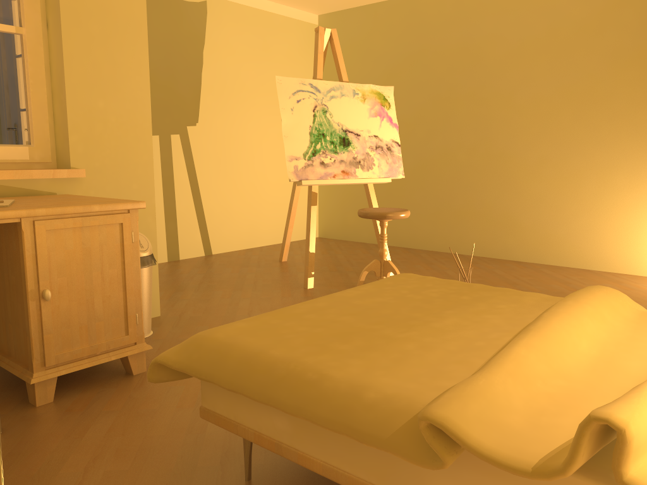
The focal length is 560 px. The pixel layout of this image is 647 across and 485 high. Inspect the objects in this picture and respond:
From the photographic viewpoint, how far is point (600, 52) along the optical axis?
428 cm

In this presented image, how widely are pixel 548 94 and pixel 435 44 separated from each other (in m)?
1.17

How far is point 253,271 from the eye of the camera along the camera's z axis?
4452 millimetres

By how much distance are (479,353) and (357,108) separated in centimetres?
307

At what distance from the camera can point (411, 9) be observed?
527 centimetres

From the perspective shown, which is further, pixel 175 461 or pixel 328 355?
pixel 175 461

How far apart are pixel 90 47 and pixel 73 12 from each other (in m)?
0.17

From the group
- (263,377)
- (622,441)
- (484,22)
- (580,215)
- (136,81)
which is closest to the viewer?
(622,441)

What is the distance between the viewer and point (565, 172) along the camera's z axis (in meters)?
4.54

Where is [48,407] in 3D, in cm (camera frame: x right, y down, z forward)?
(-99, 60, 203)

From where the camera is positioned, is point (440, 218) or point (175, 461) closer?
point (175, 461)

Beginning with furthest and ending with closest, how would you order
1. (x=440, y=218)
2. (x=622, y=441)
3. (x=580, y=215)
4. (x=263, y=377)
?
(x=440, y=218) → (x=580, y=215) → (x=263, y=377) → (x=622, y=441)

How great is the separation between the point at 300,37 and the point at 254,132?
1.20 m

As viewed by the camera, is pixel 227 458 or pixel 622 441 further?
pixel 227 458

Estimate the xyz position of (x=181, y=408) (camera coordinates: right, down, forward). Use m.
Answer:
(-0.51, 0.60, 2.02)

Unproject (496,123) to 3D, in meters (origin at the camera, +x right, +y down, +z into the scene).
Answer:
(1.51, -1.03, 4.86)

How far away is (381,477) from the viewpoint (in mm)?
1173

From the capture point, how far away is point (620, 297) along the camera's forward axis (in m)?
1.75

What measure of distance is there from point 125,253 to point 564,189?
3.64 meters

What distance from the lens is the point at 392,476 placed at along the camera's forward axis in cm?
115

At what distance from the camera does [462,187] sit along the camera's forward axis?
5.14m

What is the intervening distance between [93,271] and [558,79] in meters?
3.90

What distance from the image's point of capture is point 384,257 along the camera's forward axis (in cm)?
376
